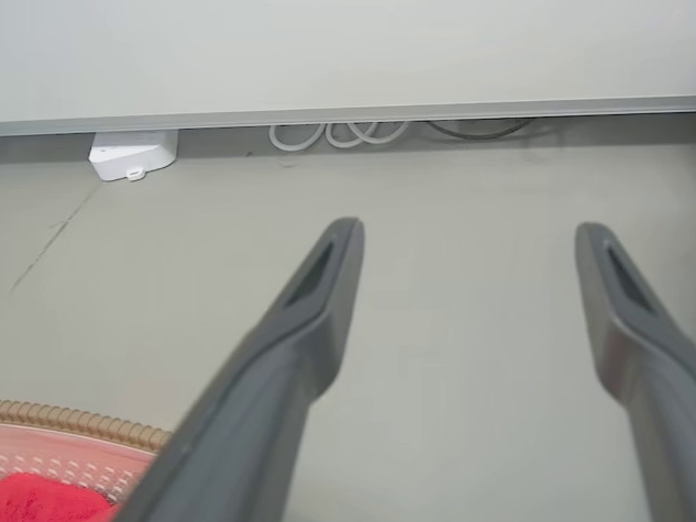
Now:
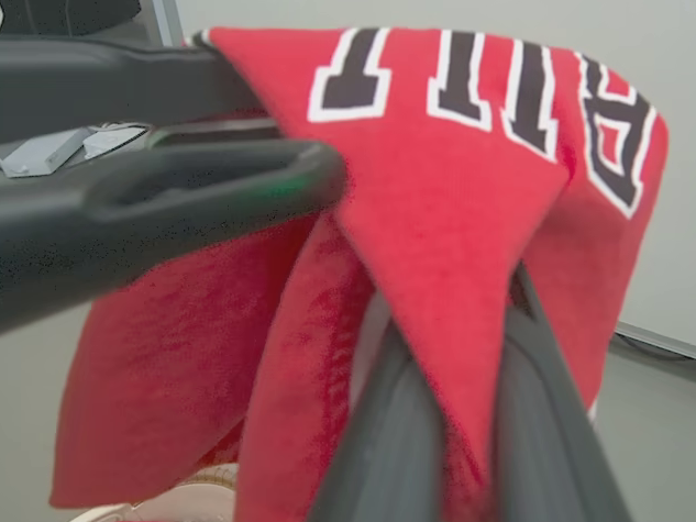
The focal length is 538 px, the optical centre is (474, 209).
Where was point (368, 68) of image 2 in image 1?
moved
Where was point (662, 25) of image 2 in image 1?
out of view
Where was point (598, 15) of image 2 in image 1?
out of view
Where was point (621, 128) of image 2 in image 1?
moved
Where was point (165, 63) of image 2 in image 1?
moved
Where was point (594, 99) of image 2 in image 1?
moved
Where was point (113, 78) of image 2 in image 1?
moved
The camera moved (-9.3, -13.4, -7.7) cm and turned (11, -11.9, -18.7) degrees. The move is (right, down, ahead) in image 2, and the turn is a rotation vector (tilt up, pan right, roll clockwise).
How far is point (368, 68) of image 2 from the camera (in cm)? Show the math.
In image 1: it moved, so can't triangulate
Depth by eye: about 9.0 cm
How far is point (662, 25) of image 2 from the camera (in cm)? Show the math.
In image 1: out of view, so can't triangulate
Depth by eye: about 47.5 cm
